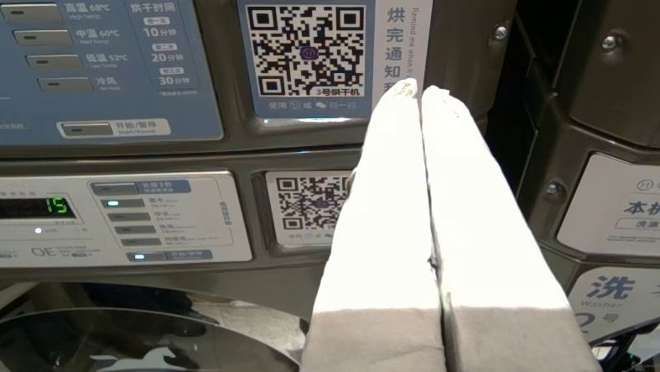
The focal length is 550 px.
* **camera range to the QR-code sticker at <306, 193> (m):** 0.38
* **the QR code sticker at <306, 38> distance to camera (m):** 0.29
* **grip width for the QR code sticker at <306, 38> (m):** 0.06
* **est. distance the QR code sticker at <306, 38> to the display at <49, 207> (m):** 0.23
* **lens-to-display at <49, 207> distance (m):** 0.38
